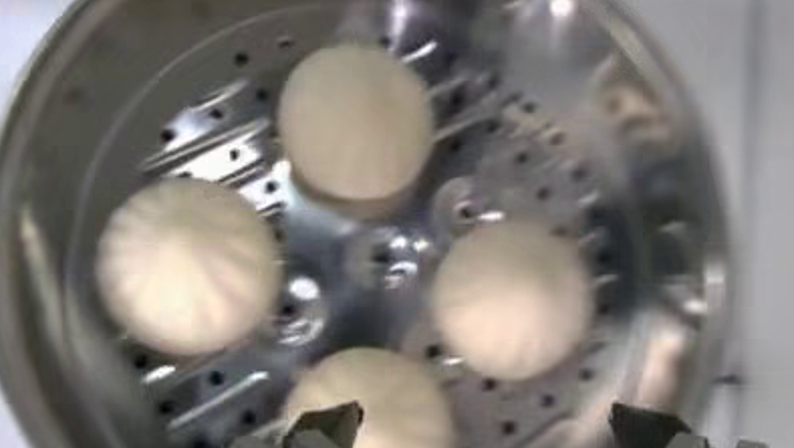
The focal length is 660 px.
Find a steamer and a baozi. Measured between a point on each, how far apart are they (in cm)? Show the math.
Steamer: pixel (47, 190), depth ≈ 26.6 cm
Baozi: pixel (510, 295), depth ≈ 29.1 cm
Offset in the image plane ≈ 19.5 cm
Depth offset = 29.1 - 26.6 = 2.5 cm
Distance = √(offset in the image plane² + depth offset²) = √(19.5² + 2.5²) = 19.7 cm
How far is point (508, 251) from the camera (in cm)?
30.0
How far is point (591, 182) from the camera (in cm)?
35.8
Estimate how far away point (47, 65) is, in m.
0.249
